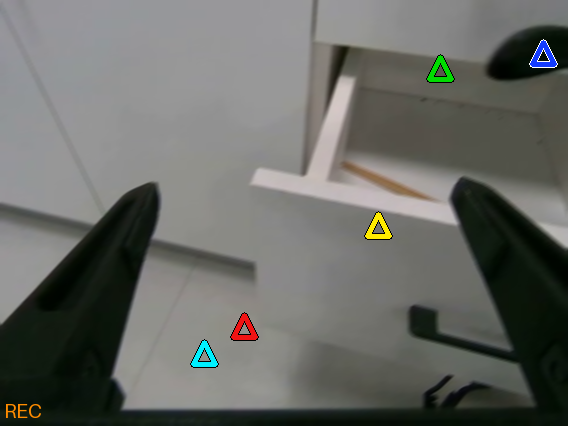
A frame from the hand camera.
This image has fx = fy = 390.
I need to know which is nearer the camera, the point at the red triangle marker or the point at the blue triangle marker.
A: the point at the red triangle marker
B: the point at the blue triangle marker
B: the point at the blue triangle marker
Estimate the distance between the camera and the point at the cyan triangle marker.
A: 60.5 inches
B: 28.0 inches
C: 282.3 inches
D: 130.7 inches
B: 28.0 inches
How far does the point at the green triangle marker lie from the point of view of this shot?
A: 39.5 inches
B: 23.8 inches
B: 23.8 inches
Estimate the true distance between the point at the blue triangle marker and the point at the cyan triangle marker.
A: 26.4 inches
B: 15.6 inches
A: 26.4 inches
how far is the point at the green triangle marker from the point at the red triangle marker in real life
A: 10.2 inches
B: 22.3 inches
B: 22.3 inches
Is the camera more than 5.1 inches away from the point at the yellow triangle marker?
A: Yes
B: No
A: Yes
